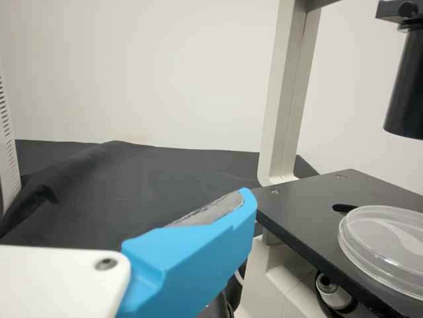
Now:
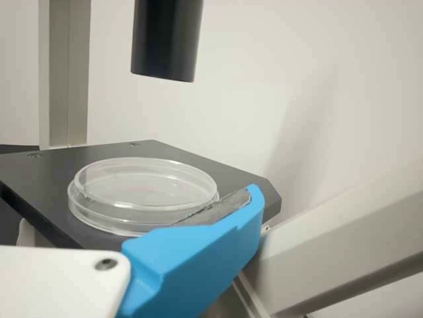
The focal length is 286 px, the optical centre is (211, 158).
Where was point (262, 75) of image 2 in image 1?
out of view
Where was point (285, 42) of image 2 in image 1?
out of view
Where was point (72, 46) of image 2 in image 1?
[289, 110]
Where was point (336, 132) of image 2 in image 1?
out of view
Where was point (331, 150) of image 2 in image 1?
out of view
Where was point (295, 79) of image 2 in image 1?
out of view
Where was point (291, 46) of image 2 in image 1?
out of view
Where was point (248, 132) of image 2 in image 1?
out of view
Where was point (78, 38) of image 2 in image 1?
[294, 103]
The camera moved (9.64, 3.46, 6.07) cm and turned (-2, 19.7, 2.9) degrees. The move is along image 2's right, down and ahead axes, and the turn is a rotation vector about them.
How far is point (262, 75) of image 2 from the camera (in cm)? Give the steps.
Same point in image 1: out of view, so can't triangulate
Depth by eye ~ 37.3 cm
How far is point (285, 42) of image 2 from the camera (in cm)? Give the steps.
Same point in image 1: out of view, so can't triangulate
Depth by eye ~ 34.8 cm
